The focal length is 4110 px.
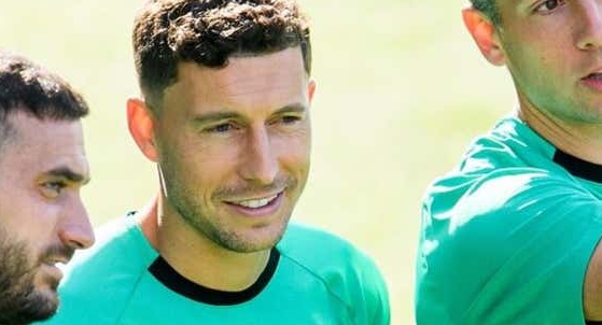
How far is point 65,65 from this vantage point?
38.7 meters

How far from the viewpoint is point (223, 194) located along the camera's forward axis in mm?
11086

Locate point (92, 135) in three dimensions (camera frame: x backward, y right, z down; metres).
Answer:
(-35.75, -1.81, -0.24)

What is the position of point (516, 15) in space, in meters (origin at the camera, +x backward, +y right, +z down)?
(-11.05, 0.58, -0.40)

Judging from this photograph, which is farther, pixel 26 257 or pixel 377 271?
pixel 377 271

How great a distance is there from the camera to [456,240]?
10289mm

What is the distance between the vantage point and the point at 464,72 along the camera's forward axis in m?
38.8

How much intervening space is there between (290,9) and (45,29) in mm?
28782

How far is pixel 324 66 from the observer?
3961 centimetres

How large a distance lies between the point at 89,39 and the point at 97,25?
555 mm

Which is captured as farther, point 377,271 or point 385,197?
point 385,197

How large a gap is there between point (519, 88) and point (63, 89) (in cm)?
139

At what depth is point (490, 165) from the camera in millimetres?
10781

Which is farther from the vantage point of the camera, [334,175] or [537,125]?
[334,175]

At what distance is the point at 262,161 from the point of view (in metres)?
11.0

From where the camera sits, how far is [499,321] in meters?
10.2

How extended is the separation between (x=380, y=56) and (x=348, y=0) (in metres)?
2.55

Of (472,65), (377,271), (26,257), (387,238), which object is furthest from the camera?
(472,65)

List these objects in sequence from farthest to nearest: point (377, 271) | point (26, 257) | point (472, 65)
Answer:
point (472, 65)
point (377, 271)
point (26, 257)

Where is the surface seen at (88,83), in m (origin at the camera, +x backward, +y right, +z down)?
(-37.79, -1.95, -0.73)

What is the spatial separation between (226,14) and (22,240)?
4.59 ft

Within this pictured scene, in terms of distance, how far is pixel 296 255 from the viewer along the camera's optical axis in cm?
1176

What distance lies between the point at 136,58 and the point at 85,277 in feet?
2.52
